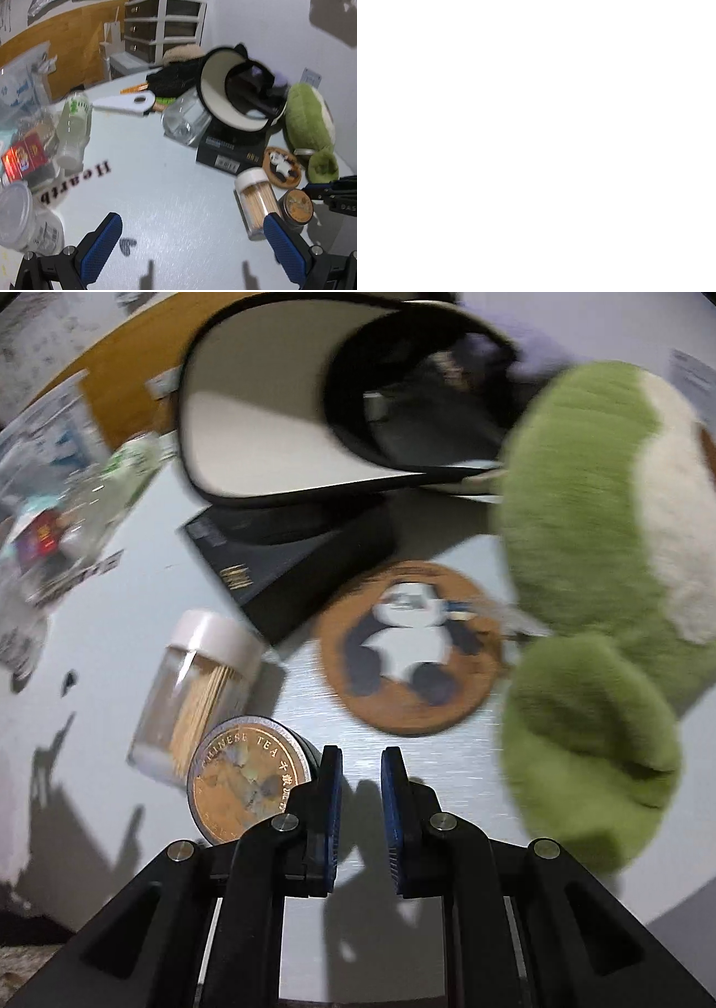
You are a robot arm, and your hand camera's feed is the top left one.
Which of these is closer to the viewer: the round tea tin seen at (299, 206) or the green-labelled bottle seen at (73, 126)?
Looks like the round tea tin.

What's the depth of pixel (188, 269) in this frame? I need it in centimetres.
16 cm.

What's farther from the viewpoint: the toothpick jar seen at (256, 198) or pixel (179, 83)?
Pixel (179, 83) is further away.

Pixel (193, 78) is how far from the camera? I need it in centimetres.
39 cm from the camera.

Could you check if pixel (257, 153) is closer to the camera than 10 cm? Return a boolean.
False

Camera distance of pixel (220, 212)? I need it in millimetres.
The camera is 213 mm from pixel (220, 212).

